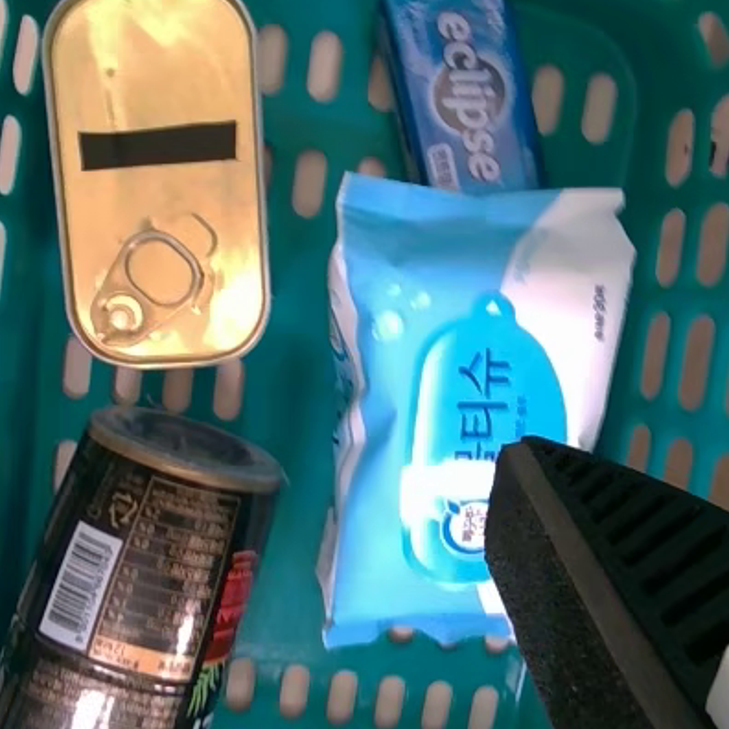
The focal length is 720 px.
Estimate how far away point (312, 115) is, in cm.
23.6
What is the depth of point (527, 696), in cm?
26.3
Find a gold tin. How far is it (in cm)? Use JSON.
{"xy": [146, 56], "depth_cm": 18.7}
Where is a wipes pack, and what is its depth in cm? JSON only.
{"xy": [477, 306], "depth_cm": 19.3}
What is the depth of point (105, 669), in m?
0.193
